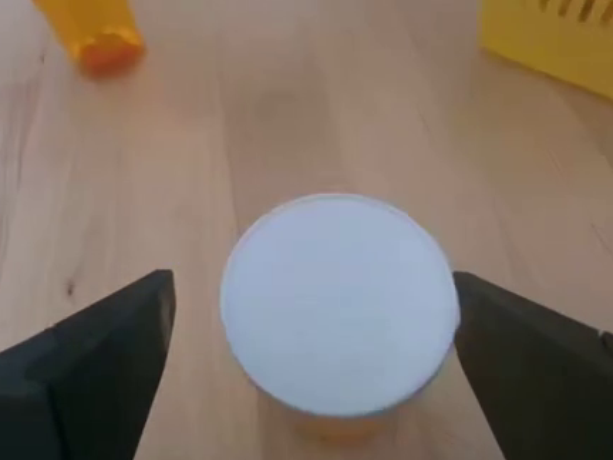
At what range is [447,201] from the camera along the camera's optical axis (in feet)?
0.587

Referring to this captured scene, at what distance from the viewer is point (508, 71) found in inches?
8.26

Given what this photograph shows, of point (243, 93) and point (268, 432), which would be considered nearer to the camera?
point (268, 432)

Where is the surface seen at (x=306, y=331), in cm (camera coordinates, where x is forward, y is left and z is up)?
(8.9, 0.0, -1.9)

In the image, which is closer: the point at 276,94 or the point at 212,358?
the point at 212,358

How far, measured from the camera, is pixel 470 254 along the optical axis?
0.167m

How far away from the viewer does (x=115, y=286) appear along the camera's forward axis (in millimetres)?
169

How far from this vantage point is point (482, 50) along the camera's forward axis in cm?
21.8

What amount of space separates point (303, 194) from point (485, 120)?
8.3cm

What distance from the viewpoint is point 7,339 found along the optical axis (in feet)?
0.528

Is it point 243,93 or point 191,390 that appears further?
point 243,93

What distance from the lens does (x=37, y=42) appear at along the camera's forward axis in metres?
0.250

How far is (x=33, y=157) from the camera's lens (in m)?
0.205

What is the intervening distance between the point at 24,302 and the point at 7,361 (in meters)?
0.125

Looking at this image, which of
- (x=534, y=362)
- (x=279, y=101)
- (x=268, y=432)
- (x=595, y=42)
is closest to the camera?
(x=534, y=362)

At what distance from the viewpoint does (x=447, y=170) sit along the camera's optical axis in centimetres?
18.6

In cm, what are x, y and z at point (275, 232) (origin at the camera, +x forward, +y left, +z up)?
(10.3, 0.7, -0.1)

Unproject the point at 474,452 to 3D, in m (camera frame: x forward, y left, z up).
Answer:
(0.137, -0.048, -0.063)

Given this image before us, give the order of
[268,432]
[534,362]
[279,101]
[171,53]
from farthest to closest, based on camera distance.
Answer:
[171,53]
[279,101]
[268,432]
[534,362]

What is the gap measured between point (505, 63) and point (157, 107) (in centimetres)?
16.2

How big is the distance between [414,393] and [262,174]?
0.125 metres

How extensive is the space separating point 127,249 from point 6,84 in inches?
5.38

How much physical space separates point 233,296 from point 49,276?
4.56 inches
